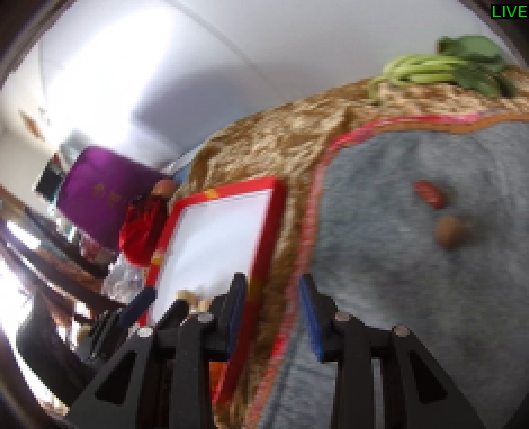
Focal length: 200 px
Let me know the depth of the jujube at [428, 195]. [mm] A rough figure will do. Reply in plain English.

127 mm from the camera.

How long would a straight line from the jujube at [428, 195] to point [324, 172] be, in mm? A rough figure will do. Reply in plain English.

Somewhere around 108 mm.

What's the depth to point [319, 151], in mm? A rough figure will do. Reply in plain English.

About 223 mm from the camera.

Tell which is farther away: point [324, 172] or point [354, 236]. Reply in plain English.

Probably point [324, 172].

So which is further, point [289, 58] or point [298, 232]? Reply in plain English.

My answer is point [289, 58].

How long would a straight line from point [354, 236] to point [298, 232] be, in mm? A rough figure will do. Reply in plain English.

The distance is about 59 mm.

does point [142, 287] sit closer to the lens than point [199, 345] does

Nope.

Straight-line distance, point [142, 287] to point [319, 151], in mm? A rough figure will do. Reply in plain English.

I'd say 477 mm.

